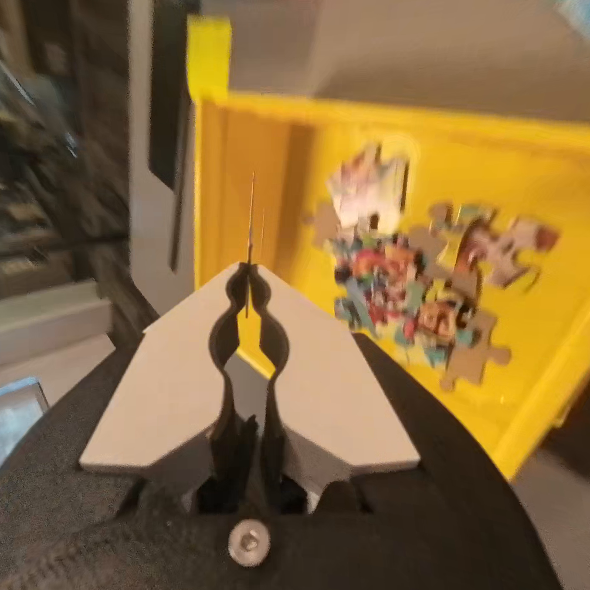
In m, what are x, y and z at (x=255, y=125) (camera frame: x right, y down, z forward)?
(-0.040, -0.155, 0.325)

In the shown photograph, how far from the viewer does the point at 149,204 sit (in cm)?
59.6

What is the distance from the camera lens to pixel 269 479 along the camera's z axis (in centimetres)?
25.6

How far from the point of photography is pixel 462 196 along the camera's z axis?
0.874 ft

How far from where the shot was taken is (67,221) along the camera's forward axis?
11.250 feet

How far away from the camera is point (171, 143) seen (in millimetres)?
499

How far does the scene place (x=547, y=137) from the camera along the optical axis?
149mm

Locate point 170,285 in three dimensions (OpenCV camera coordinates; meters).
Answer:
(-0.234, -0.017, 0.621)

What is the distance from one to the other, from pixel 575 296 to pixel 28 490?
287mm

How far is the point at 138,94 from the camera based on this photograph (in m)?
0.529

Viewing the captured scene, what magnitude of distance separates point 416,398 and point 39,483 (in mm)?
76

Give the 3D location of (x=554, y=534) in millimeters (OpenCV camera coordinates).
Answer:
(191, 180, 285)

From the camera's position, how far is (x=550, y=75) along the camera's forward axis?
8.80 inches

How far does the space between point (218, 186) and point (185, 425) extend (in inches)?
11.48

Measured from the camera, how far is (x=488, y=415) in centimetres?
29.0

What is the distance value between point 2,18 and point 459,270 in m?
3.101
